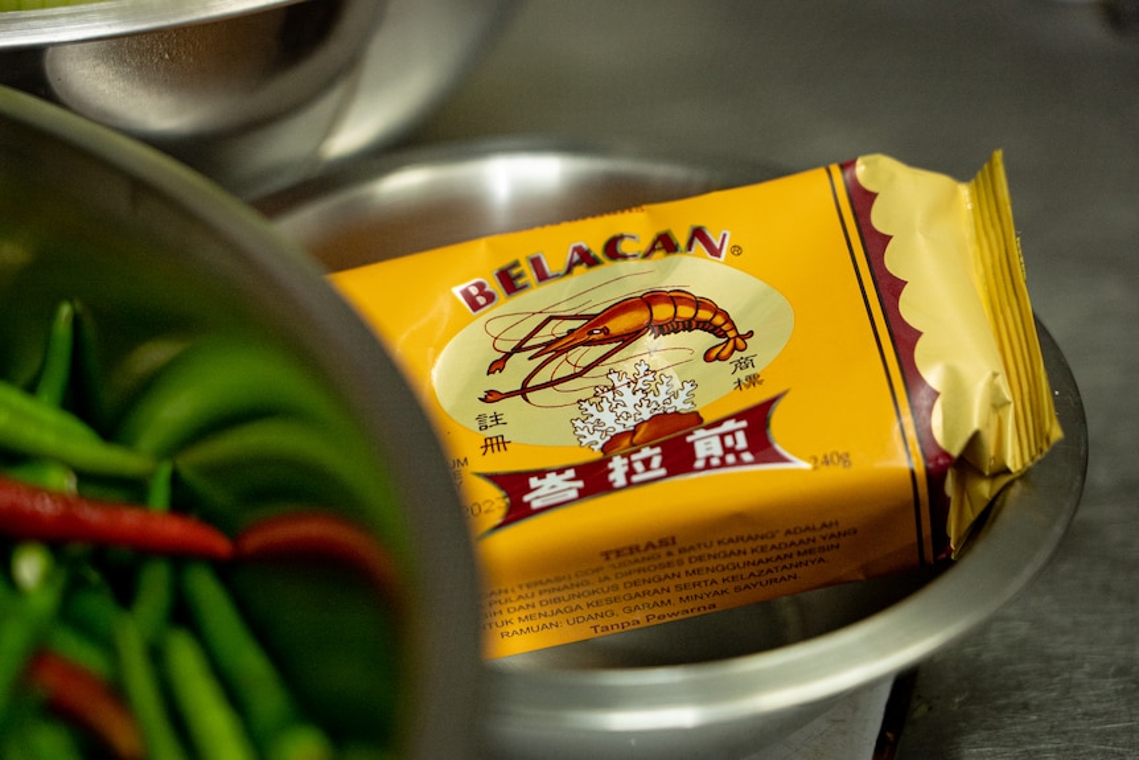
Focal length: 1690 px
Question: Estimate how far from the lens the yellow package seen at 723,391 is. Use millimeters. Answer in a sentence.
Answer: The yellow package seen at 723,391 sits 367 millimeters from the camera.

